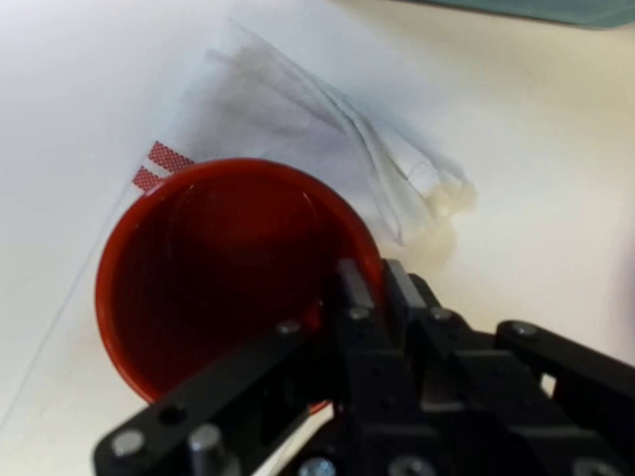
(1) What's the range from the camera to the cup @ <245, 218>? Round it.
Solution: 0.21 meters.
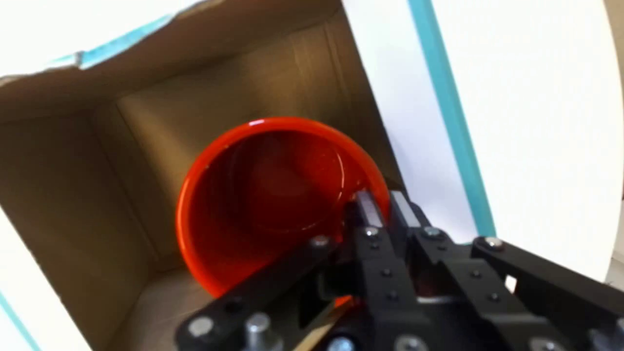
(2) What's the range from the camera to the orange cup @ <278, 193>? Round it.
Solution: 0.23 meters.
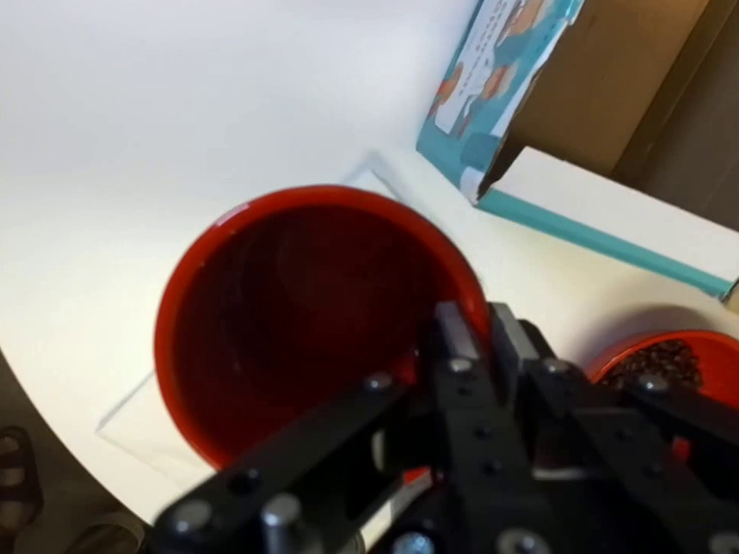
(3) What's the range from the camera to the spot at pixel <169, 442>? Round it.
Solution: 0.52 meters.
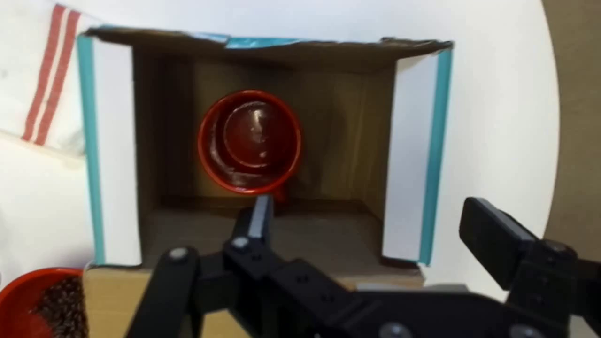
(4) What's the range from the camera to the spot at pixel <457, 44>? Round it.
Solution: 0.39 meters.
